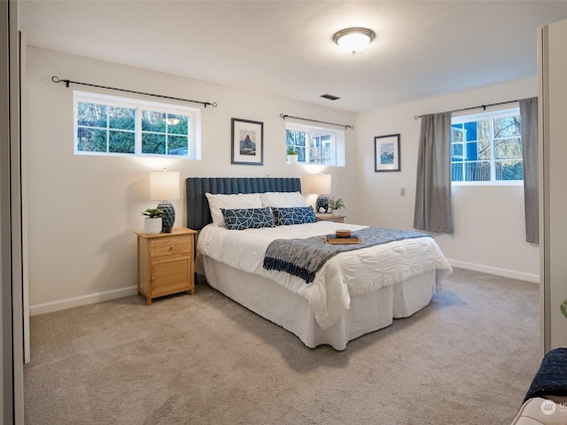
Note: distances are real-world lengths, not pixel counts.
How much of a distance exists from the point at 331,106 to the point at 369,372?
431 cm

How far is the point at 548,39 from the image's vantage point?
64.9 inches

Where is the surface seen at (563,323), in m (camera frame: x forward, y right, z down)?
(1.67, 1.48, 0.59)

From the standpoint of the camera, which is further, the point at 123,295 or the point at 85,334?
the point at 123,295

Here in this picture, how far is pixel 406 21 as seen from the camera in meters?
2.54

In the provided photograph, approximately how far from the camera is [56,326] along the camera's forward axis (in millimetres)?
2811

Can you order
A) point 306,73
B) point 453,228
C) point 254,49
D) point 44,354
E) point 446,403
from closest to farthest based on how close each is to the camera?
point 446,403 < point 44,354 < point 254,49 < point 306,73 < point 453,228

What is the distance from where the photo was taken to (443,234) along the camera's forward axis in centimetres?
472

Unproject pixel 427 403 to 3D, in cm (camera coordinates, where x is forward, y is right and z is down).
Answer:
(173, 78, 103)

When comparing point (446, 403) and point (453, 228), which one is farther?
point (453, 228)

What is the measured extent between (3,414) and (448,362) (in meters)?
2.26

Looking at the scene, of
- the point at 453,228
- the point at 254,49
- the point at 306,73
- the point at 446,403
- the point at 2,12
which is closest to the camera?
the point at 2,12

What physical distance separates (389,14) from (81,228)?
3.38 metres

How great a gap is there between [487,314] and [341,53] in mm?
2817

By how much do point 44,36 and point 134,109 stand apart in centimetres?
101

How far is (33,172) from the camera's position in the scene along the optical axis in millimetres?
3072

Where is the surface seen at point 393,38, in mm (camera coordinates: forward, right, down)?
(2824, 961, -1526)

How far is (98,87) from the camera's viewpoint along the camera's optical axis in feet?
11.1

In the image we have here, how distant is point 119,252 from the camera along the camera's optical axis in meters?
3.56

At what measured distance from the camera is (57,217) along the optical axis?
3218 mm

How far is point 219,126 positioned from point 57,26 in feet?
6.01

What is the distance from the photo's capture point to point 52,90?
3161 mm

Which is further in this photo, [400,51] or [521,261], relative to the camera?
[521,261]
